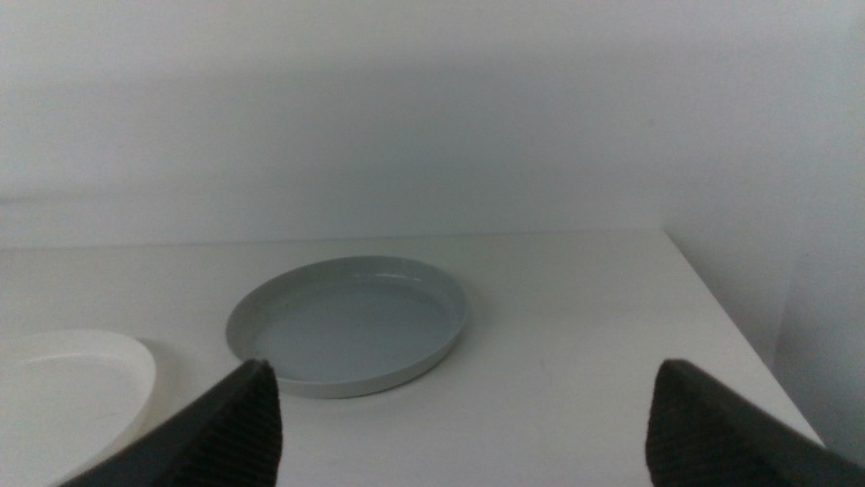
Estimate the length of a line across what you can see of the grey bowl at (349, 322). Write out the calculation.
Physical span: about 18.3 cm
Opposite edges: (231, 350), (467, 303)
Span in pixels = sqrt((467 - 231)^2 + (350 - 303)^2) = 241 px
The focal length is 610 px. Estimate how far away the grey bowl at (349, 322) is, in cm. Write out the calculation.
Depth = focal length * physical span / span in pixels = 610 * 18.3 / 241 = 46.3 cm
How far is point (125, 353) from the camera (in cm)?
46.5
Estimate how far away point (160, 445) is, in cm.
8.4
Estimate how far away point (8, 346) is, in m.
0.47
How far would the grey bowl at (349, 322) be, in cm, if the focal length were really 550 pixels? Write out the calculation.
Depth = focal length * physical span / span in pixels = 550 * 18.3 / 241 = 41.8 cm
